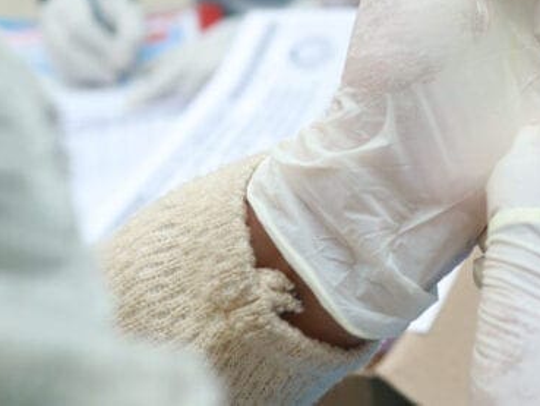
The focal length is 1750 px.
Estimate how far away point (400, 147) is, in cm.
73.0
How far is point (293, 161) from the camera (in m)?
0.747
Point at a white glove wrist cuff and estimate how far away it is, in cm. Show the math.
Position in the image: (334, 264)
Edges: (249, 185), (404, 329)
Size in the image = √((404 − 249)² + (329 − 185)²) = 212 px
Physical size ≈ 9.0 cm
Depth = focal length × physical size / size in the image = 1750 × 9.0 / 212 = 74.3 cm
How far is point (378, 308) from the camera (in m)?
0.756
